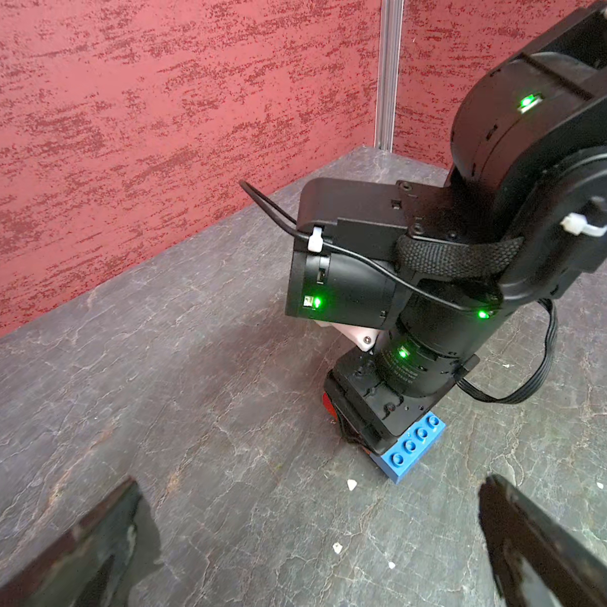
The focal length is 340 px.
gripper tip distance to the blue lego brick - 0.228 meters
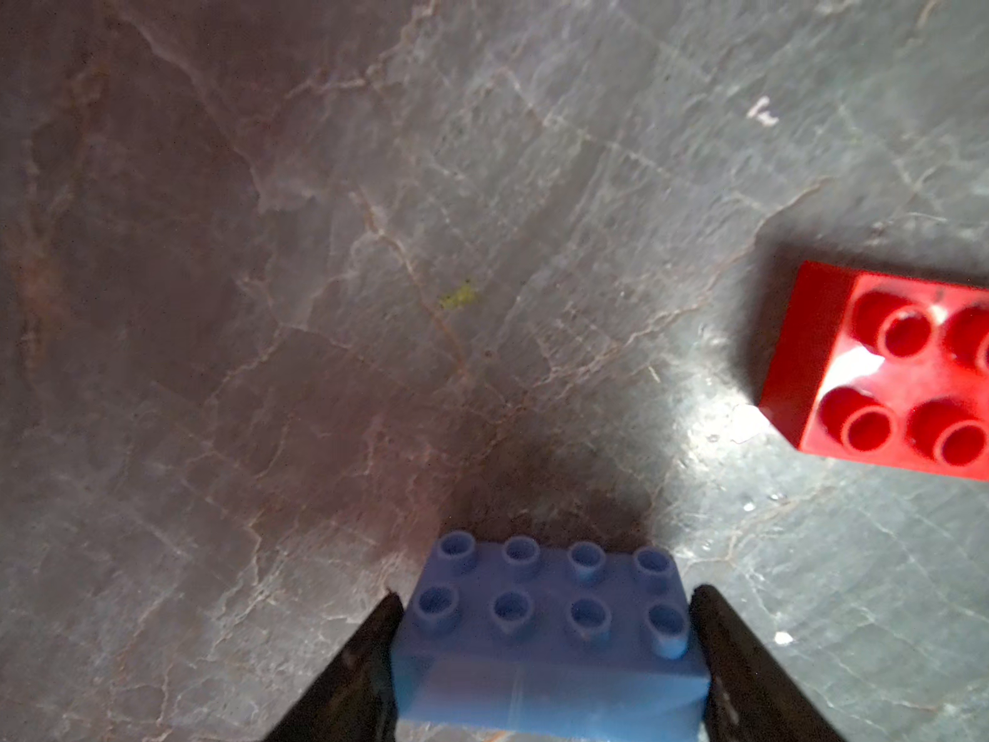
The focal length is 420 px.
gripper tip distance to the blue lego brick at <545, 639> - 0.010 meters
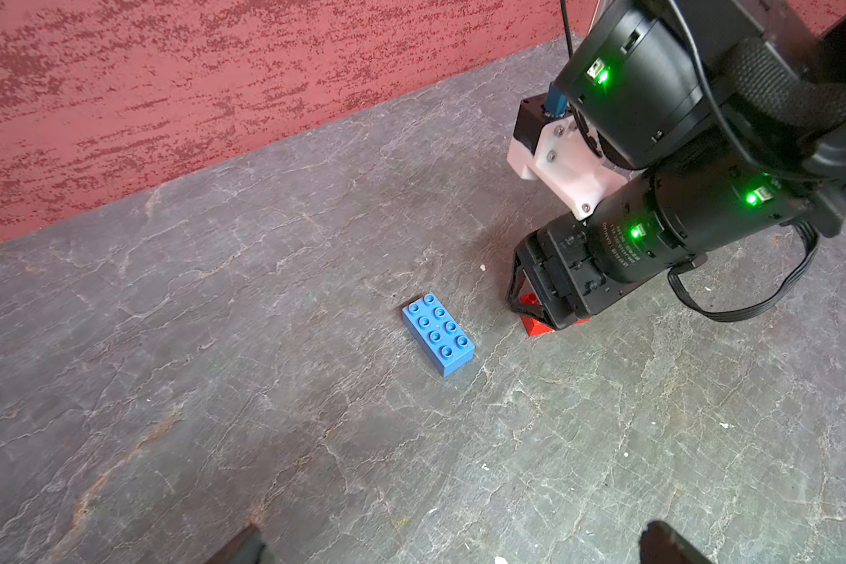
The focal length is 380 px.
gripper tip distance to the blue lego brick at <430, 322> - 0.232 meters
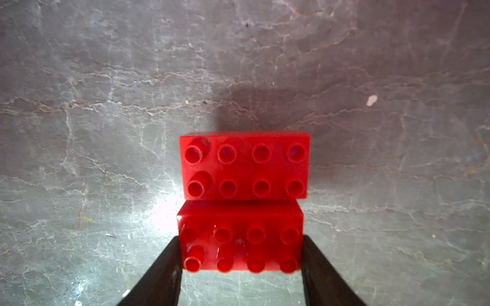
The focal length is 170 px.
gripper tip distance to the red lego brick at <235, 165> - 0.045 meters
